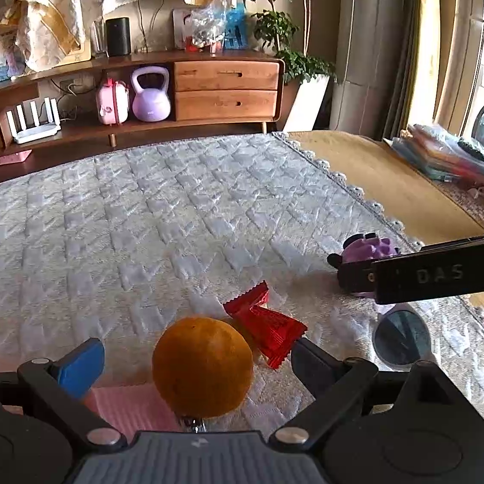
Question: Hey, can you tell me whether the orange ball at (202, 365) is closer to the camera or farther from it than the quilted grey cloth at (116, 245)?
Answer: closer

Question: relative to the quilted grey cloth at (116, 245), is the red wrapper at (274, 330) down or up in the photo
Answer: down

Question: Horizontal direction for moving the quilted grey cloth at (116, 245) to the red wrapper at (274, 330)? (left/right)
Answer: right

